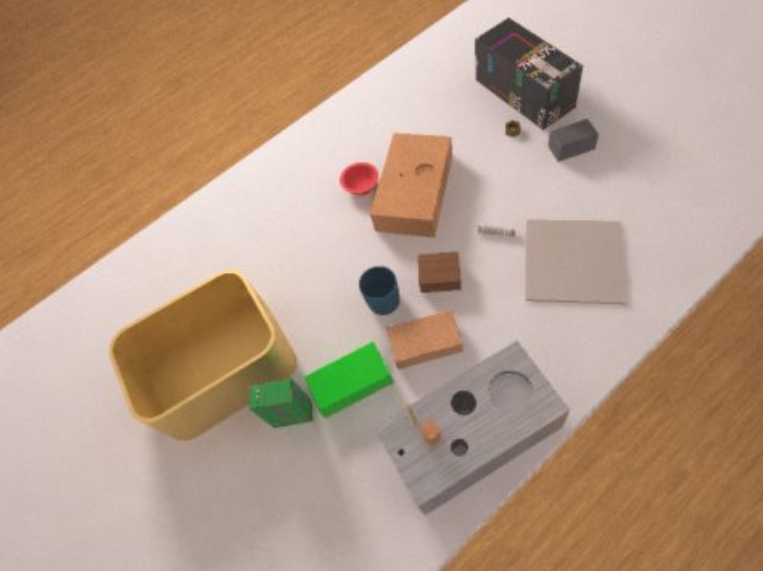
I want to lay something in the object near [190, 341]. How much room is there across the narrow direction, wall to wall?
Approx. 11cm.

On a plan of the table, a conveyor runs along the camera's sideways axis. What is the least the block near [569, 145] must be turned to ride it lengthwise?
Approx. 17°.

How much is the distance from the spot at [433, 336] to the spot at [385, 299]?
Approx. 7cm.

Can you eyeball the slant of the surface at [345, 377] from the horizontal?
Approx. 0°.

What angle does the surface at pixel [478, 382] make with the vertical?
Approx. 90°.

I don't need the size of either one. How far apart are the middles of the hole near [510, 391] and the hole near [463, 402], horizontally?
Approx. 5cm.

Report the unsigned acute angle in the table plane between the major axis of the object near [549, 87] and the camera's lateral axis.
Approx. 54°.

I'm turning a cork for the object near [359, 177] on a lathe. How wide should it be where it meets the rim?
Approx. 4cm.

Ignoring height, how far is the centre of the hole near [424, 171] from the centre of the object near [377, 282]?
Approx. 17cm.

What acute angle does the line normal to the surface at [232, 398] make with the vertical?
Approx. 90°.

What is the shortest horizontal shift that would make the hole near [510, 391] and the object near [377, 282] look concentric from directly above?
Approx. 19cm.

